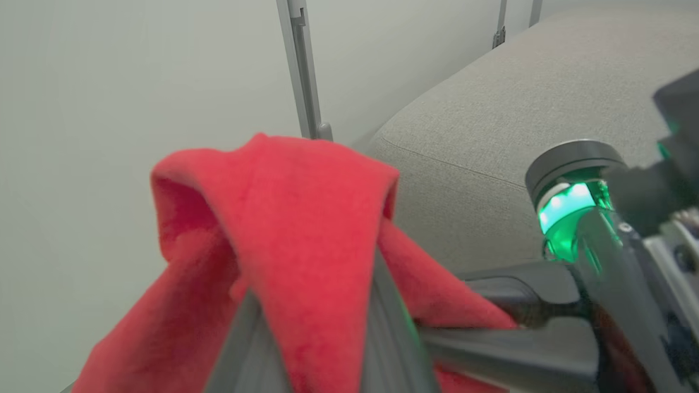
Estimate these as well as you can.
Compute the depth of the point at 375,14 in camera coordinates. Measure in cm. Along the camera's viewing axis, the point at 375,14 is 80.7 cm out.
Estimate the real-world distance between the point at 192,52 and the point at 127,133. Measure in cm. The 3D distance between the point at 192,52 and the point at 127,133 comes to 15.7 cm.
Which is at less depth: the point at 104,88 or the point at 288,13? The nearer to the camera, of the point at 104,88 and the point at 288,13, is the point at 104,88.
Now find how far the point at 288,13 is from the point at 375,14. Measure in cm. The direct distance between the point at 375,14 and the point at 288,13 works out to 27.5 cm.
From this vantage point, how far off is the point at 517,227? Measure in cm. The point at 517,227 lies at roughly 41.9 cm from the camera.
Work out how far the point at 44,303 is from the camera's viewpoint. Measure in cm. The estimated depth of the point at 44,303 from the camera is 46.5 cm.
please estimate depth for the point at 192,52
Measure in cm. In camera coordinates, the point at 192,52 has a depth of 50.1 cm.
